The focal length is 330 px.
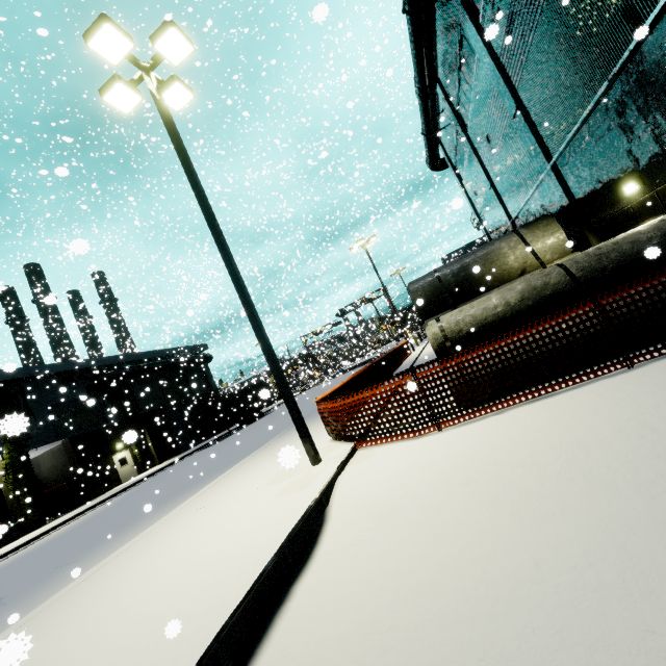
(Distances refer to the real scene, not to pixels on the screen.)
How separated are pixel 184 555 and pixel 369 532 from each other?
3053 mm

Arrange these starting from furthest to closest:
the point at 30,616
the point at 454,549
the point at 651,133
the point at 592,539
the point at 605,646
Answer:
the point at 651,133 > the point at 30,616 > the point at 454,549 > the point at 592,539 > the point at 605,646

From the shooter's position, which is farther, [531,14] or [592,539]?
[531,14]

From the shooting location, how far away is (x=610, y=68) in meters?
7.53

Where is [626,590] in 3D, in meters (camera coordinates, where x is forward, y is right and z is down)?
(2.24, 1.98, 1.73)

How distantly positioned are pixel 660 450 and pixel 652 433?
236mm

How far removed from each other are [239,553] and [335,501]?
160 centimetres

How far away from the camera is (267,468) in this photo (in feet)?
28.1

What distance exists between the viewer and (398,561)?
355 cm

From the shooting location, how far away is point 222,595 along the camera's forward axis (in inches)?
138

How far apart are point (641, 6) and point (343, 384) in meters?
10.5

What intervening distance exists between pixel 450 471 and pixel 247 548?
9.30 ft

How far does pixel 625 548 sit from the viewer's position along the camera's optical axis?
2541mm

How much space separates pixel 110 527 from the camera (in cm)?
1205

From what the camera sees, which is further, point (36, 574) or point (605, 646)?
point (36, 574)

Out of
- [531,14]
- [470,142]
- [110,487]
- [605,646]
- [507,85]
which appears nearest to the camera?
[605,646]

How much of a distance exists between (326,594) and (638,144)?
11.0 m

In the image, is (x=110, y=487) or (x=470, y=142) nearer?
(x=470, y=142)

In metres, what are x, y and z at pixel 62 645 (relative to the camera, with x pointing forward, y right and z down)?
(4.02, -3.26, 3.77)

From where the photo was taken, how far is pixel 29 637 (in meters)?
1.78

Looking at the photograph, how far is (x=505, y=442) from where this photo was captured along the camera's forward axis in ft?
14.3

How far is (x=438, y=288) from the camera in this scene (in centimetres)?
1291

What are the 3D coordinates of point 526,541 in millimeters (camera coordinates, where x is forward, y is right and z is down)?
(3047, 1766, 1909)
